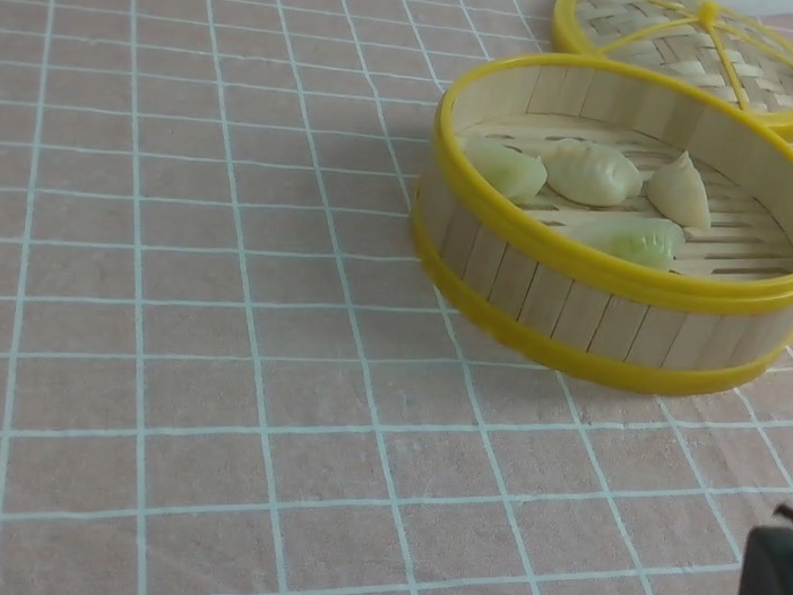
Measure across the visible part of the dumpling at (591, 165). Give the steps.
Physical size ≈ 3.5 cm
Edge pixels: (584, 204), (596, 144)
Size in the image = √((596 - 584)² + (204 - 144)²) = 61 px
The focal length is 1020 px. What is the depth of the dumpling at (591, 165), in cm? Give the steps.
Depth = focal length · physical size / size in the image = 1020 · 3.5 / 61 = 58.5 cm
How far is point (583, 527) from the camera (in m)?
0.434
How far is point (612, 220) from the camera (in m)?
0.545
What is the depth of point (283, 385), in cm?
45.2
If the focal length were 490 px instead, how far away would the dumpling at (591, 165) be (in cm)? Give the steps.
Depth = focal length · physical size / size in the image = 490 · 3.5 / 61 = 28.1 cm
